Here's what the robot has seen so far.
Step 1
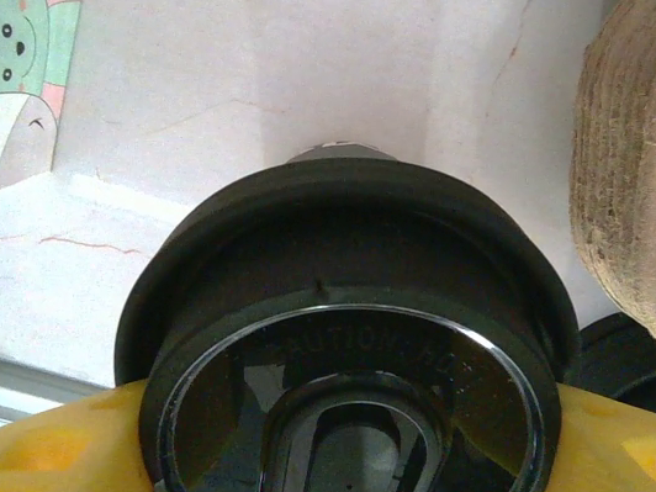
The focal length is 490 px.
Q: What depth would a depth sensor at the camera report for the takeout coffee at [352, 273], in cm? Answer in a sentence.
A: The camera's distance to the takeout coffee at [352, 273] comes out to 7.1 centimetres.
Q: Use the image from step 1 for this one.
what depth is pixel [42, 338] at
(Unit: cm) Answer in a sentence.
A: Pixel [42, 338] lies at roughly 22.4 centimetres from the camera.
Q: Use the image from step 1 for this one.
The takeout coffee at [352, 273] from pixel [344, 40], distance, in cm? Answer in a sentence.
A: The segment joining the takeout coffee at [352, 273] and pixel [344, 40] has a length of 12.6 centimetres.
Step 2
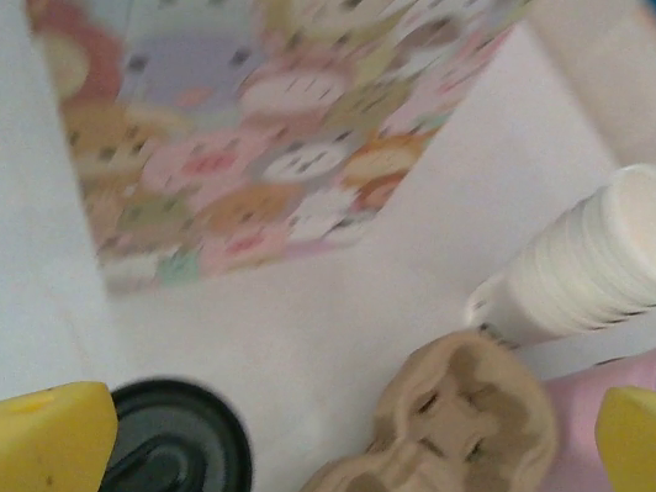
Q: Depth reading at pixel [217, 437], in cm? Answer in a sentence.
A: From where the picture was taken, pixel [217, 437] is about 23.3 centimetres away.
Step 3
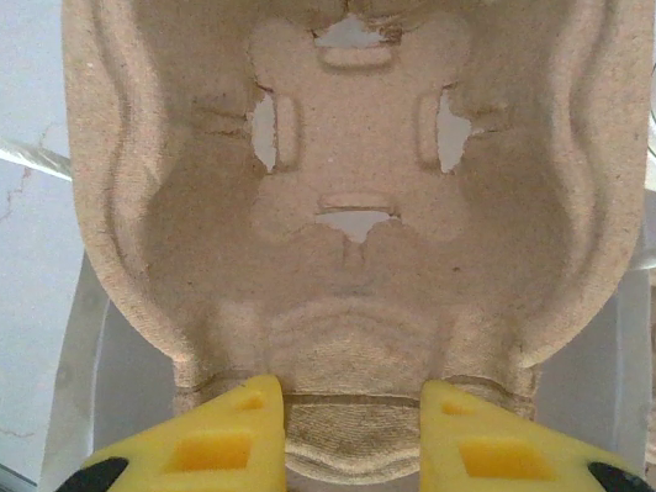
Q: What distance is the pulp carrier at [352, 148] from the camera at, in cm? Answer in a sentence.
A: The pulp carrier at [352, 148] lies at roughly 11.8 centimetres from the camera.
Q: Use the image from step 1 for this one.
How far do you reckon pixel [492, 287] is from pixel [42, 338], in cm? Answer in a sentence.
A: A straight line from pixel [492, 287] to pixel [42, 338] would be 21.5 centimetres long.
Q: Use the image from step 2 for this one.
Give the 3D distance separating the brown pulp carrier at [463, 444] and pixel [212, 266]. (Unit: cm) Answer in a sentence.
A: Taking depth into account, the brown pulp carrier at [463, 444] and pixel [212, 266] are 22.0 centimetres apart.
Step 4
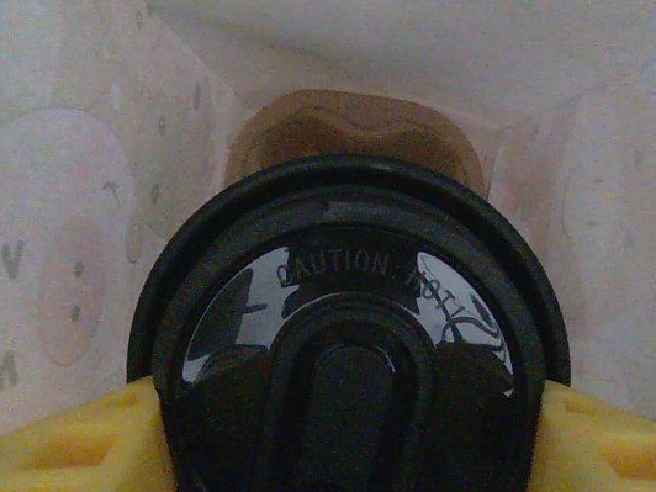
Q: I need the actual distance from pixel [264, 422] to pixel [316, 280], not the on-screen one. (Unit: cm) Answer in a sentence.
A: The distance of pixel [264, 422] from pixel [316, 280] is about 2.5 centimetres.
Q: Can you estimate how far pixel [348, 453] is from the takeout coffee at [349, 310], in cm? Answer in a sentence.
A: The 3D distance between the takeout coffee at [349, 310] and pixel [348, 453] comes to 2.4 centimetres.
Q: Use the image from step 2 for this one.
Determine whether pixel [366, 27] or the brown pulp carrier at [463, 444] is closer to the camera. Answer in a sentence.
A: Of the brown pulp carrier at [463, 444] and pixel [366, 27], the one nearer the lens is pixel [366, 27].
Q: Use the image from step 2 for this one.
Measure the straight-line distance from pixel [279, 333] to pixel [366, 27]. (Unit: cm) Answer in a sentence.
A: The distance of pixel [279, 333] from pixel [366, 27] is about 25.5 centimetres.
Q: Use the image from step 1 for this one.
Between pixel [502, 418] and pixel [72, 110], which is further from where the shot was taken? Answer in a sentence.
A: Of pixel [72, 110] and pixel [502, 418], the more distant from the viewpoint is pixel [72, 110].
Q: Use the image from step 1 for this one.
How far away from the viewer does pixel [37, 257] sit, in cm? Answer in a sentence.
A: The z-distance from the camera to pixel [37, 257] is 20.8 centimetres.
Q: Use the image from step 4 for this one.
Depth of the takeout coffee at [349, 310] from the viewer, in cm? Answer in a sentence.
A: From where the picture was taken, the takeout coffee at [349, 310] is about 8.1 centimetres away.
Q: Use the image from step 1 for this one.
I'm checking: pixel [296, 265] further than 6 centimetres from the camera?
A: Yes
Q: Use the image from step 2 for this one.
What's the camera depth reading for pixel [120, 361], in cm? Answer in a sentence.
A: The scene depth at pixel [120, 361] is 34.3 centimetres.
